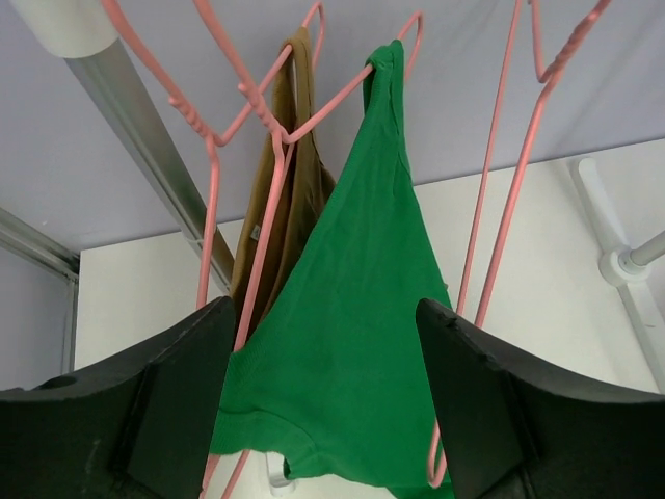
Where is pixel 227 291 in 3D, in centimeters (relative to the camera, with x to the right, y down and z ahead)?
(-8.8, 3.2, 33.3)

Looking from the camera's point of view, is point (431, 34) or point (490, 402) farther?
point (431, 34)

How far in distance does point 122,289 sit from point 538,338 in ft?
1.967

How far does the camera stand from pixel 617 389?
70 millimetres

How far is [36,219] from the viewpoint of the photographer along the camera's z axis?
0.535 m

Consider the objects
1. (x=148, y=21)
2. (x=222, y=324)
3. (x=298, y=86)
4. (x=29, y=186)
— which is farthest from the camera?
(x=29, y=186)

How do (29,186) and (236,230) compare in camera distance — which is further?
(236,230)

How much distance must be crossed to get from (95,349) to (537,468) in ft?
2.059

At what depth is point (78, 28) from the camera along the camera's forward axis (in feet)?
0.419

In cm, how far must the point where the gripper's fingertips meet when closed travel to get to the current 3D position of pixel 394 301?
27.0

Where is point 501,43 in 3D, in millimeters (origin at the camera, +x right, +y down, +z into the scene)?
(178, -223, 426)

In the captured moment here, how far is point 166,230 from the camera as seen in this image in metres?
0.628

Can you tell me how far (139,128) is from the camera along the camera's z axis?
16.4 centimetres

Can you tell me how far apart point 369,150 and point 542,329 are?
430mm

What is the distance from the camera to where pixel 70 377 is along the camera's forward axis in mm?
77

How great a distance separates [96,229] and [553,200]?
2.283 feet

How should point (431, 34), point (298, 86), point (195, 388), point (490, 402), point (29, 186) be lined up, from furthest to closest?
point (29, 186) > point (431, 34) > point (298, 86) > point (195, 388) > point (490, 402)

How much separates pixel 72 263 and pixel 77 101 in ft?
1.093

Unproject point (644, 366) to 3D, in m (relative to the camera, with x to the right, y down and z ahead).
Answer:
(0.412, 0.150, 0.531)

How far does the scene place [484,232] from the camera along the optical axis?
2.022 ft

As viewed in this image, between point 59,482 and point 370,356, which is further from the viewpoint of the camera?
point 370,356

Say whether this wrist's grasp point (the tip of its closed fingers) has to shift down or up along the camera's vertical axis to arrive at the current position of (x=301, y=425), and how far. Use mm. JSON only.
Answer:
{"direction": "down", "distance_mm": 95}

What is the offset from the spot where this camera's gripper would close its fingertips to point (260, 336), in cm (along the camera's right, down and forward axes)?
(-3.5, 2.2, 5.3)

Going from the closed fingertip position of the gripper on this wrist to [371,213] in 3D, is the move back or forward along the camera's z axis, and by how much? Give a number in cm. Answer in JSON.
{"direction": "forward", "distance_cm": 15.9}

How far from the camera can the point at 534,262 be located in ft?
1.950

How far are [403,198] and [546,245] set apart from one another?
0.359 m

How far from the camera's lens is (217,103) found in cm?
42.1
